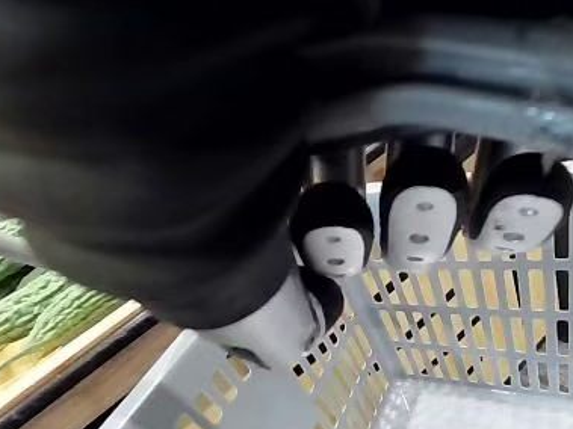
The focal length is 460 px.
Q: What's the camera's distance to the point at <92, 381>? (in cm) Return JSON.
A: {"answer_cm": 41.5}
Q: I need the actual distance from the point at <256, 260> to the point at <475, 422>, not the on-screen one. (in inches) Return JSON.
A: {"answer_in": 12.7}
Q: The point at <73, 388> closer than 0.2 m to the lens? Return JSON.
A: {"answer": false}
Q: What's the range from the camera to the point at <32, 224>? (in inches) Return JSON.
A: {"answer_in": 2.6}
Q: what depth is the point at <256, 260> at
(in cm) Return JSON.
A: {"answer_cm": 7.6}
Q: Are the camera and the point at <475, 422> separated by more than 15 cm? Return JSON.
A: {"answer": true}
